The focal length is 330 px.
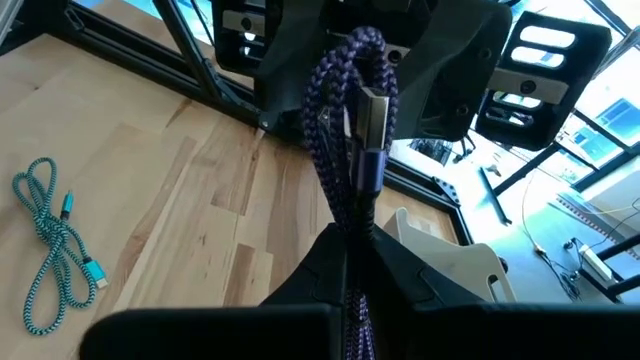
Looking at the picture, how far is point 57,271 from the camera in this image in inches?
10.26

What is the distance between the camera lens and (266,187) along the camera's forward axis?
1.480ft

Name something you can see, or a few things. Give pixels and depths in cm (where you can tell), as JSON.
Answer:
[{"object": "silver plug", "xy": [372, 113], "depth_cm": 8.0}, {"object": "purple braided USB cable", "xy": [370, 172]}, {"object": "strands", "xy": [352, 232]}]

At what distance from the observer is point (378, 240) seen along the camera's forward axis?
89 millimetres

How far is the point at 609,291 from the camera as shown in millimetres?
2696

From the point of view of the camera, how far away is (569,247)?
310.6cm

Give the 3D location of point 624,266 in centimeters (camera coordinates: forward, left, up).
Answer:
(294.3, -272.9, -79.4)

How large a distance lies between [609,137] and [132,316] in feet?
17.434

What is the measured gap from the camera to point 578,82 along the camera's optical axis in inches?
5.46

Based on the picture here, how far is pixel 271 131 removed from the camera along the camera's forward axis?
520 millimetres

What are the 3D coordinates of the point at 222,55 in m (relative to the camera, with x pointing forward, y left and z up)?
(0.186, 0.060, 0.072)

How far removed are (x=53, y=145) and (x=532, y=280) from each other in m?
2.957

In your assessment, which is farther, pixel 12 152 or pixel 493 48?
pixel 12 152

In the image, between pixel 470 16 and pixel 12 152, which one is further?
pixel 12 152

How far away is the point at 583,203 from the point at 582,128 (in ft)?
3.134

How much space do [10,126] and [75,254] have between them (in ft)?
0.527

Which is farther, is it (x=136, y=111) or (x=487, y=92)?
(x=136, y=111)

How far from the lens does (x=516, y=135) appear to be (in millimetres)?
165
